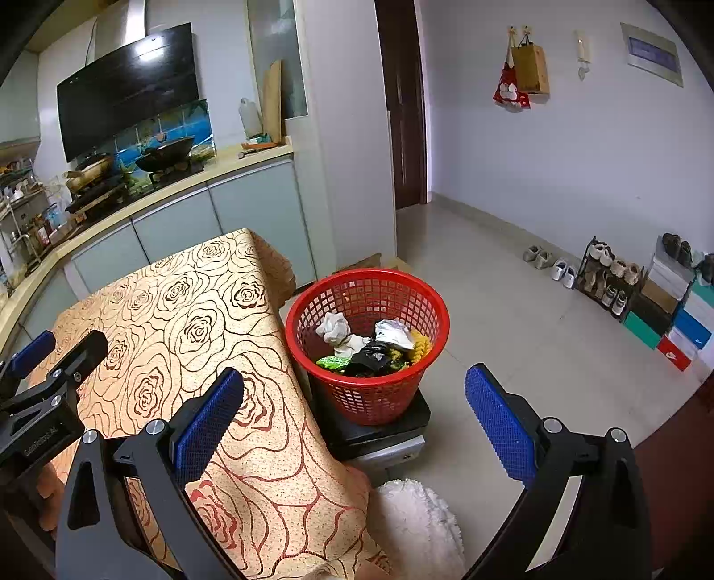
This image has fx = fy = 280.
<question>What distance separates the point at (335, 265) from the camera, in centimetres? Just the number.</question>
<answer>117.8</answer>
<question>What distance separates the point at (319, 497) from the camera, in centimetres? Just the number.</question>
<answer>17.6</answer>
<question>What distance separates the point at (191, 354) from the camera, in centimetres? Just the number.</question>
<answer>31.0</answer>
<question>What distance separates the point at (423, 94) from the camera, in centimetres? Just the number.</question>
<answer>178.2</answer>
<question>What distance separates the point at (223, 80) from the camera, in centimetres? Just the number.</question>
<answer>107.5</answer>
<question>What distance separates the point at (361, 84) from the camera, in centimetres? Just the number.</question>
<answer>78.3</answer>
